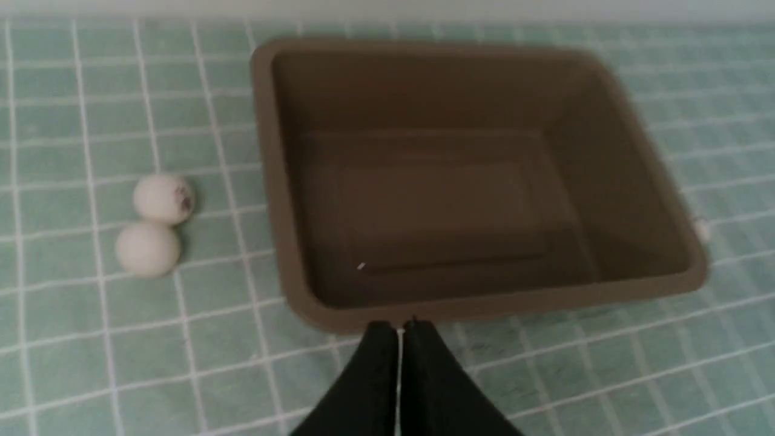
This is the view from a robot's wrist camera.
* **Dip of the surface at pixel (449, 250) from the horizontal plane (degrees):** 1
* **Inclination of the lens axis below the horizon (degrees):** 58
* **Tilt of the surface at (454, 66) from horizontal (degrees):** 85
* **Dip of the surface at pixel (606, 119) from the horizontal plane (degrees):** 86
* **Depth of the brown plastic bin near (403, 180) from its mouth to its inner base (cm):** 9
